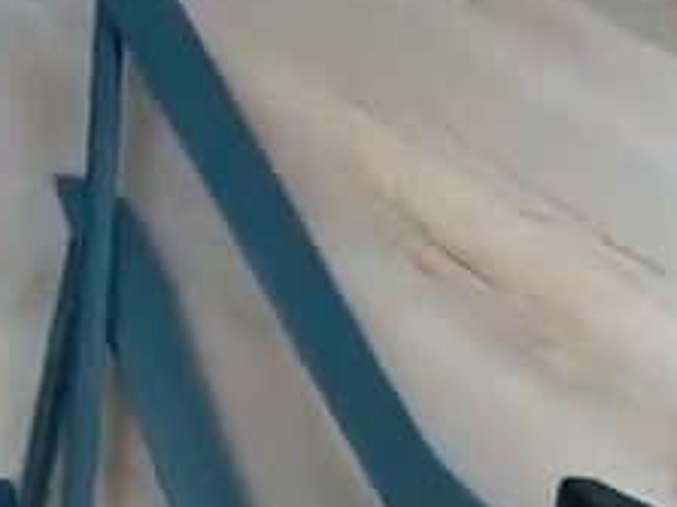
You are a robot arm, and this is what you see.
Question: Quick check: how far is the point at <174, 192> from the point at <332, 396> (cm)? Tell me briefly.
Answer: I get 8.3 cm.

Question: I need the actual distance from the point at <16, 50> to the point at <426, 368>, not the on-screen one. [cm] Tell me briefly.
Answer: They're about 17.5 cm apart.

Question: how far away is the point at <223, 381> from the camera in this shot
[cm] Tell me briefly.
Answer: Looks like 29.2 cm.

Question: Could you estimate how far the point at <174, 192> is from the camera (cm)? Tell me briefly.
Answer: The point at <174, 192> sits about 31.4 cm away.

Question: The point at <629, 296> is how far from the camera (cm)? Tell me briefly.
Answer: It's 30.2 cm away.

